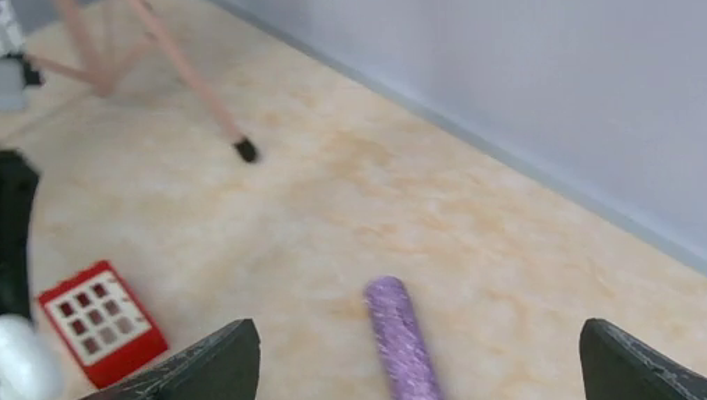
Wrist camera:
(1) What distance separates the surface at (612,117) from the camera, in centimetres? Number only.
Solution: 59
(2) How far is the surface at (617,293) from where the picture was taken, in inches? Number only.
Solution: 22
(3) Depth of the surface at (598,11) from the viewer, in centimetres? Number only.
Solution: 54
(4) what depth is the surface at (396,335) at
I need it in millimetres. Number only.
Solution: 502
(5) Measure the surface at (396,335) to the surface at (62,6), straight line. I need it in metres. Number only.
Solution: 0.45
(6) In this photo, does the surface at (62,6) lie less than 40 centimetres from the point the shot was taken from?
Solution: no
